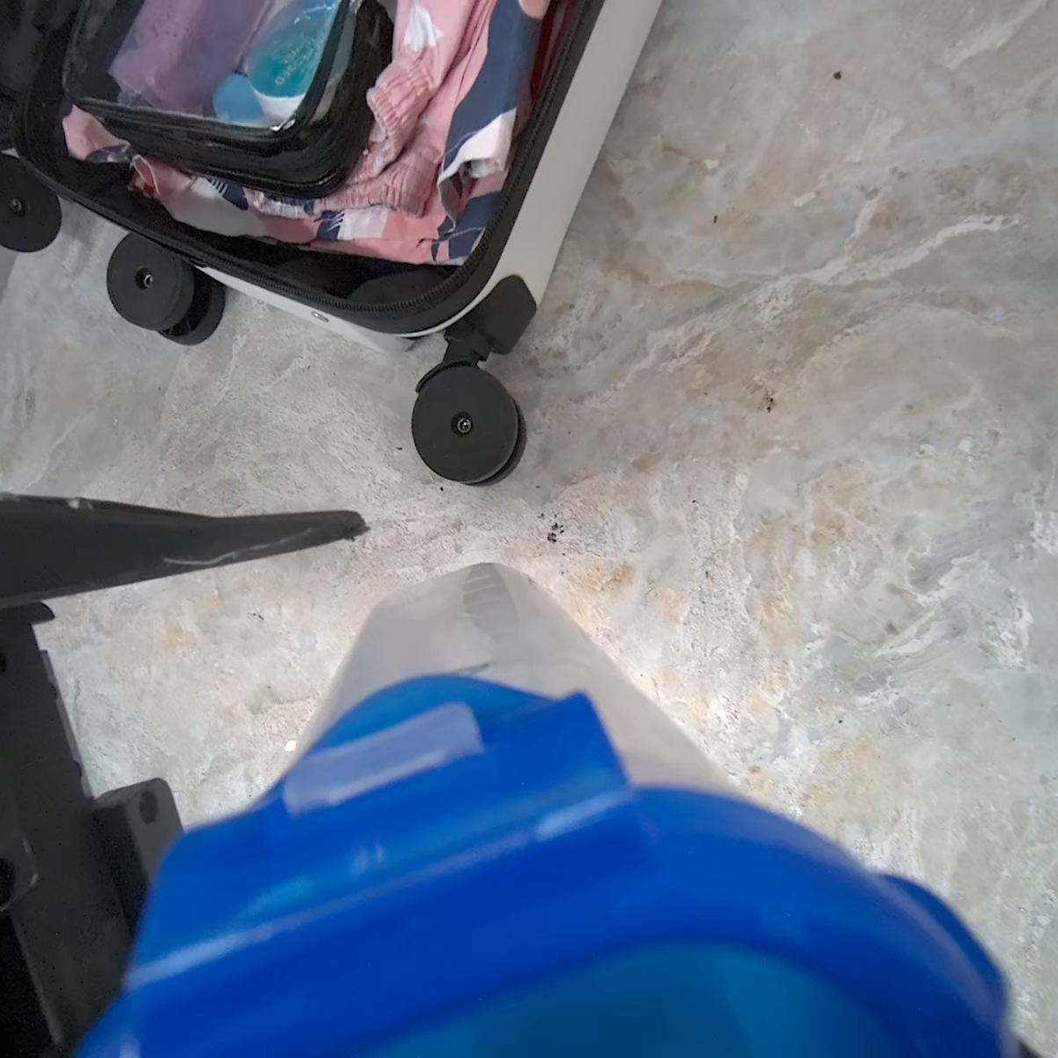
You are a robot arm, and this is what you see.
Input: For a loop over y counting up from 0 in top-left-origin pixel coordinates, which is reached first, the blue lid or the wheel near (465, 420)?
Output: the wheel
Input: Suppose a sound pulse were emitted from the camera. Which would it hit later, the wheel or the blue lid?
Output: the wheel
